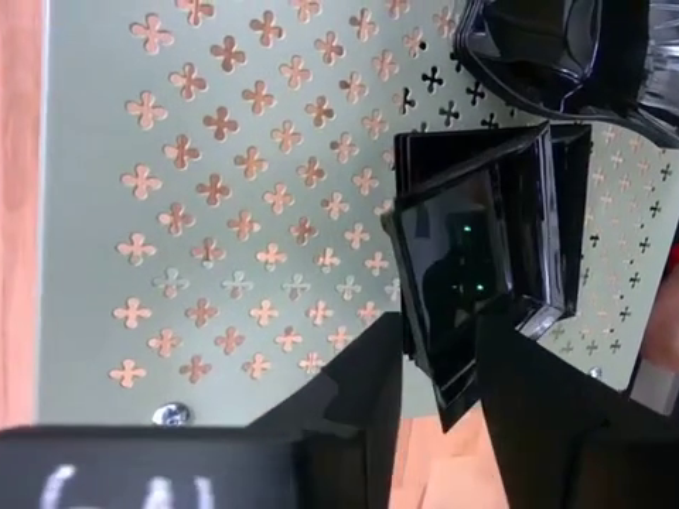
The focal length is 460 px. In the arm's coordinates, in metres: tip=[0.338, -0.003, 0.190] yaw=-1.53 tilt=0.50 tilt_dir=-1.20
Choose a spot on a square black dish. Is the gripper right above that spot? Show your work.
Square black dish: at (467, 262)
Going straight down, the gripper lands at: (384, 299)
Gap right in the image ≈ 0.020 m
Gap up in the image ≈ 0.013 m
Image right, in the arm's axes = (cos(yaw), sin(yaw)) = (cos(-1.53), sin(-1.53)) = (0.041, -0.999)
Image up, in the arm's axes = (-sin(yaw), cos(yaw)) = (0.999, 0.041)
Move = gap right × image right + gap up × image up = 0.020 × (0.041, -0.999) + 0.013 × (0.999, 0.041) = (0.014, -0.019) m
Goal = tip + move = (0.338, -0.003) + (0.014, -0.019) = (0.352, -0.022) m
Distance to move = √(0.014² + (-0.019)²) = 0.024 m
Lined up (within 0.02 m)? 0.024 ≥ 0.02, so no
